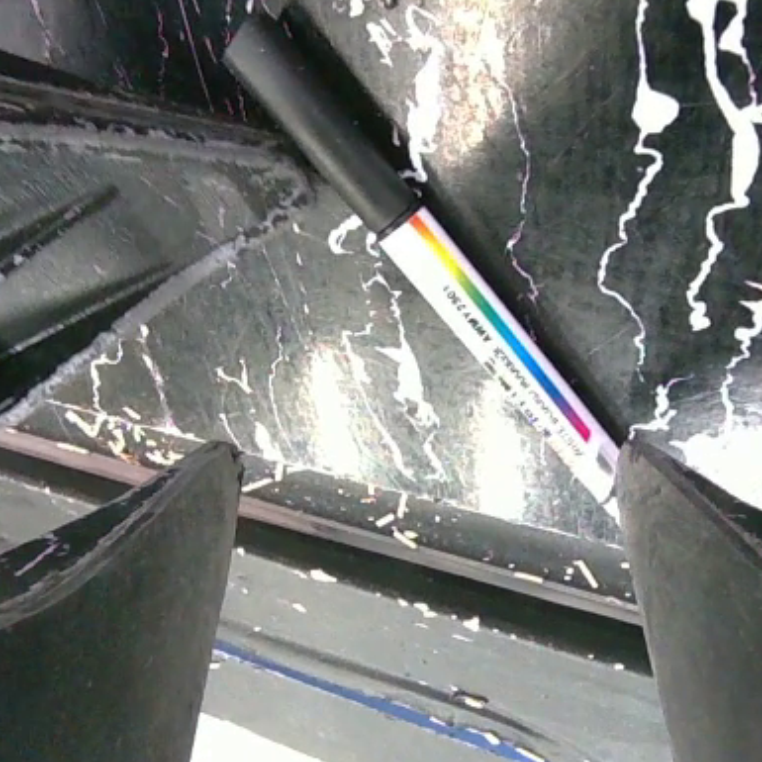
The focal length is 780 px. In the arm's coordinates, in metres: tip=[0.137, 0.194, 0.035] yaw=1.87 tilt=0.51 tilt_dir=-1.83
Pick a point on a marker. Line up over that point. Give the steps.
Marker: pixel (264, 58)
Going straight down, the gripper lands at: (484, 388)
Gap right in the picture ≈ -0.039 m
Gap up in the picture ≈ 0.067 m
Picture right, in the arm's axes = (cos(yaw), sin(yaw)) = (cos(1.87), sin(1.87)) = (-0.295, 0.956)
Picture up, in the arm's axes = (-sin(yaw), cos(yaw)) = (-0.956, -0.295)
Move = gap right · picture right + gap up · picture up = -0.039 · (-0.295, 0.956) + 0.067 · (-0.956, -0.295) = (-0.053, -0.057) m
Target = tip + move = (0.137, 0.194) + (-0.053, -0.057) = (0.084, 0.137) m
Length of the move = √((-0.053)² + (-0.057)²) = 0.078 m
Lined up before moving (within 0.02 m)? 0.078 ≥ 0.02, so no
